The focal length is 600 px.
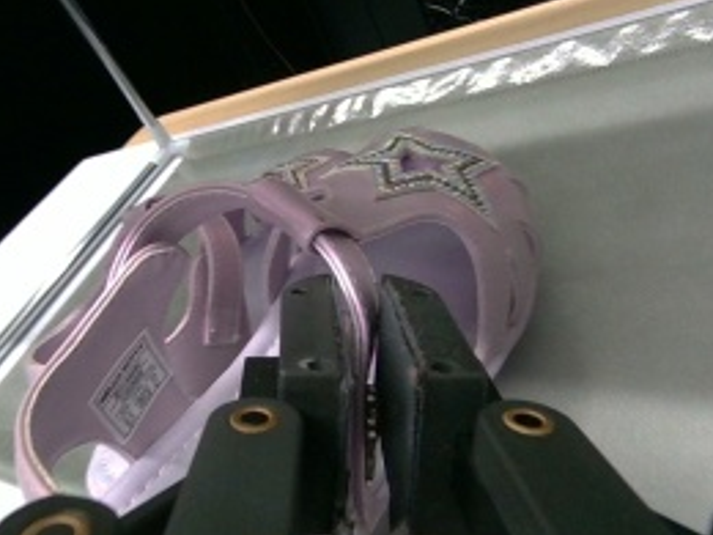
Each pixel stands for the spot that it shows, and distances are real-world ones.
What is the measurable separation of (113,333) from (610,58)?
0.251 metres

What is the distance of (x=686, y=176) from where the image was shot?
0.208 meters

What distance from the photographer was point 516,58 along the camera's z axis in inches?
12.20

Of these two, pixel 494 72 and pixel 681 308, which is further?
pixel 494 72

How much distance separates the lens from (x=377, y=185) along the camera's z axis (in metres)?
0.143

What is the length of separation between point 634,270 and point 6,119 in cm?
111.7

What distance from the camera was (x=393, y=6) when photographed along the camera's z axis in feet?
4.858

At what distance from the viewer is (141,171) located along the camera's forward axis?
43.0 cm

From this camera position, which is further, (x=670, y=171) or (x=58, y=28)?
(x=58, y=28)

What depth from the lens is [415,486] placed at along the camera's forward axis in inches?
2.99

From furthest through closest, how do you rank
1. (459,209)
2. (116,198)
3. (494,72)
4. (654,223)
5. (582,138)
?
(116,198), (494,72), (582,138), (654,223), (459,209)

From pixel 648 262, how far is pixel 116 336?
0.157 meters

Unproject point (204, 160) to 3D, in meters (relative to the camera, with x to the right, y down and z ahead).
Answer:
(-0.105, -0.074, 0.404)

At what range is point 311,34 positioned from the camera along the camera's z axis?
1700 millimetres

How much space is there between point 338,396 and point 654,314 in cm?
13.4

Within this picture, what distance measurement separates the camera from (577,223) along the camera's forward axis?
21.3 cm

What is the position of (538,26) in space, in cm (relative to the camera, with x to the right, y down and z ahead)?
(9.9, -13.3, 34.2)
